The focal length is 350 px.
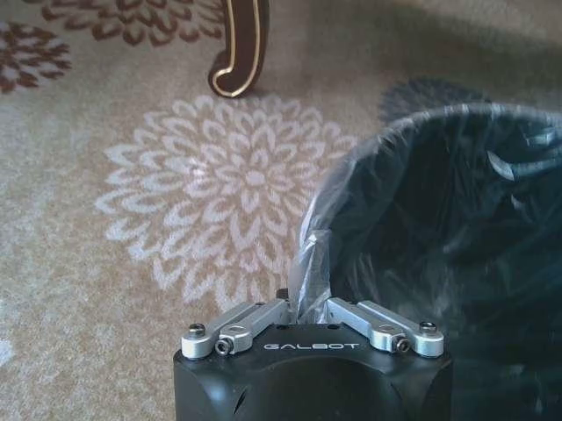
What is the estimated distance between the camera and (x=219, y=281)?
444 mm

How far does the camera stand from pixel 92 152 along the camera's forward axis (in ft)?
1.715

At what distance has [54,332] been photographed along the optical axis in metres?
0.374

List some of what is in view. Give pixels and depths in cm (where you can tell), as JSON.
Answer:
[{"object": "bin", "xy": [457, 229]}, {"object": "curved table leg", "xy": [238, 48], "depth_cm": 57.5}]

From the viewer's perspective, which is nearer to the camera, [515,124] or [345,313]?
[345,313]

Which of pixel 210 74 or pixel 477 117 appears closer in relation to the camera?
pixel 477 117

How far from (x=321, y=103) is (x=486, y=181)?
0.528 m

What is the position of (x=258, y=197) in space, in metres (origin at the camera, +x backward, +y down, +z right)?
(-0.532, -0.027, -0.037)

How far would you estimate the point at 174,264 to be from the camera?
44.5 centimetres

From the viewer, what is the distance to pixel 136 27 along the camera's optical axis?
728 mm

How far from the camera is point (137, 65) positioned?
0.658 m

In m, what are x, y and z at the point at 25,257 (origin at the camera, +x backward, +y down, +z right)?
(-0.415, 0.051, -0.311)

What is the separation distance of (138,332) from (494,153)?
38.4 centimetres

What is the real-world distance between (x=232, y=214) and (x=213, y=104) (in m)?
0.246

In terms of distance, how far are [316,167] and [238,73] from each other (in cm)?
22.0

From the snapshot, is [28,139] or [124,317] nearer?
[124,317]

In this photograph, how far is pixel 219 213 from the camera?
19.75 inches

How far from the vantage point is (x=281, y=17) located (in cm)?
86.7
